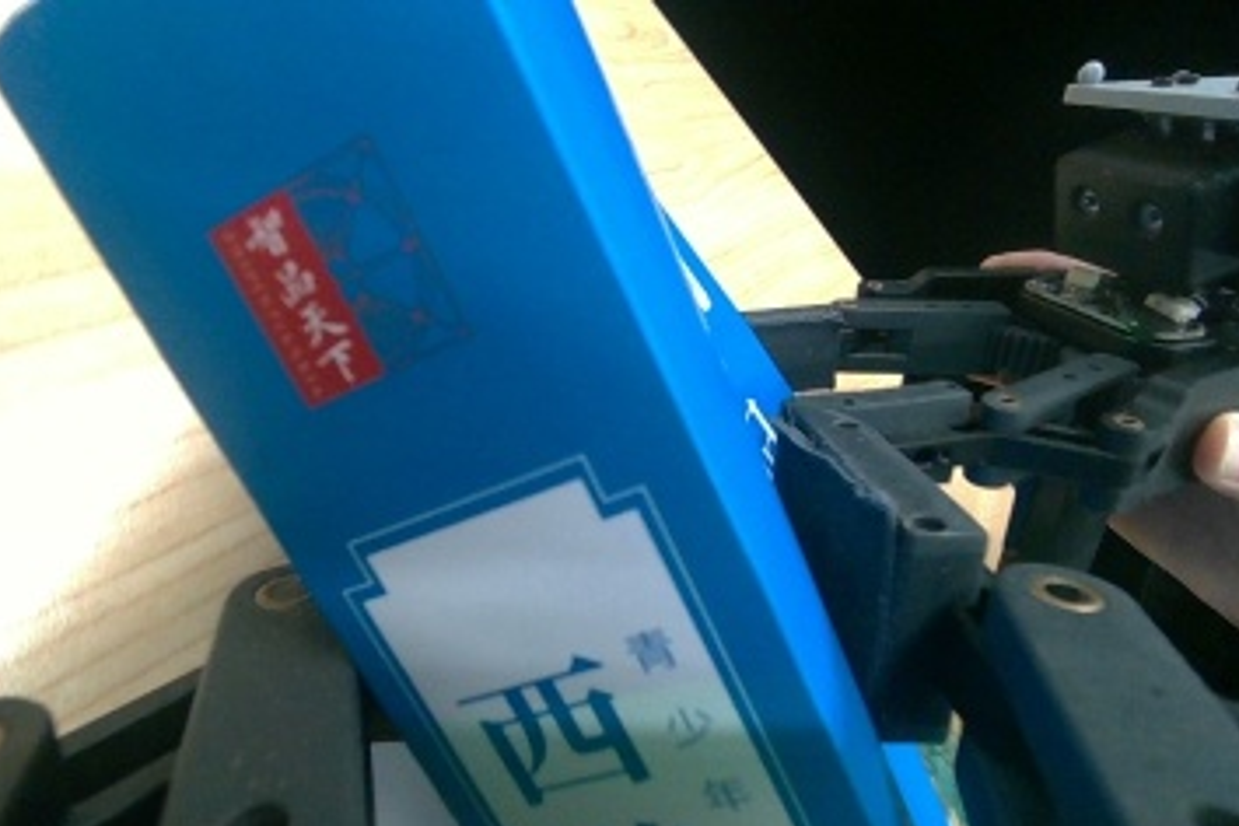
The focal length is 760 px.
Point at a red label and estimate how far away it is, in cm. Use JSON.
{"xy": [264, 243], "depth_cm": 5.2}
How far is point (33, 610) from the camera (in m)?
0.12
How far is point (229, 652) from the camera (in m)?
0.07
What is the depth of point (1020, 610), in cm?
6.4
